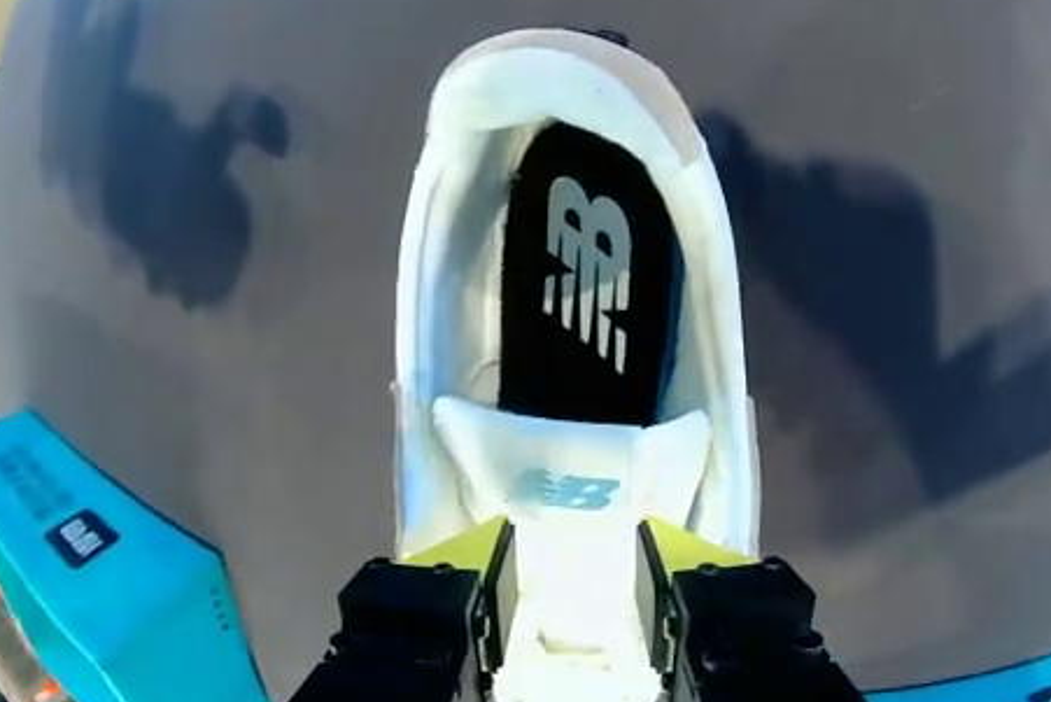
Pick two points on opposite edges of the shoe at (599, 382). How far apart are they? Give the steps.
Actual span ≈ 8.7 cm
Endpoints: (394, 387), (744, 379)
Span in the image = √((744 − 394)² + (387 − 379)²) = 350 px
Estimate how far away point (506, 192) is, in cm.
15.0
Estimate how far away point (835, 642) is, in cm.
22.5
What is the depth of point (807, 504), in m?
0.209
